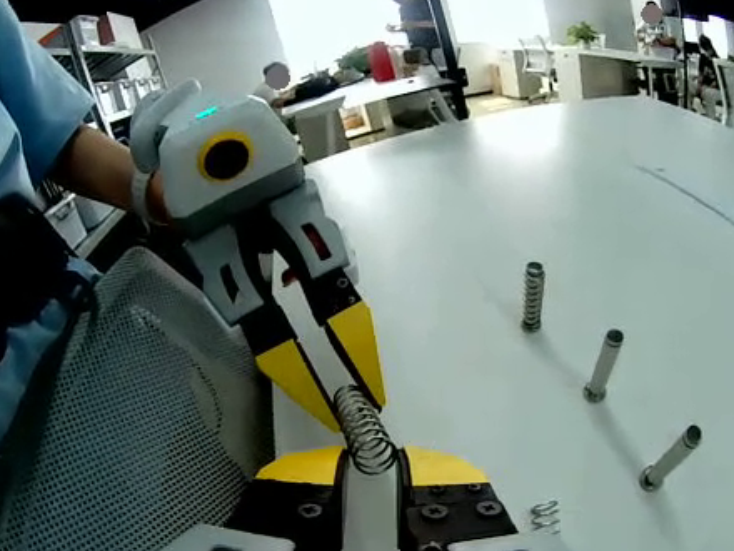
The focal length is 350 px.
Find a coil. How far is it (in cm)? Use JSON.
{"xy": [364, 428], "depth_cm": 12.5}
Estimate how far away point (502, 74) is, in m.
3.673
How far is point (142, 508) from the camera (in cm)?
15.5
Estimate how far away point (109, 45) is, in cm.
206.1
